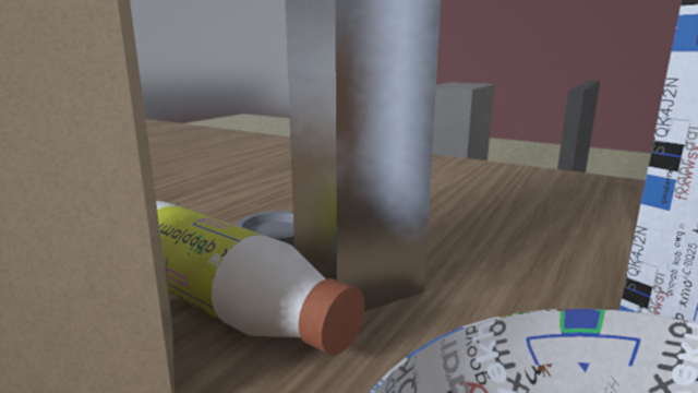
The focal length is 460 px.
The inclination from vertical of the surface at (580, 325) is 10°.
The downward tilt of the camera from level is 18°.
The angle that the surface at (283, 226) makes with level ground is 2°.
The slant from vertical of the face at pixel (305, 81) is 0°.
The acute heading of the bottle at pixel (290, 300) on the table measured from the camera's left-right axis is 38°.
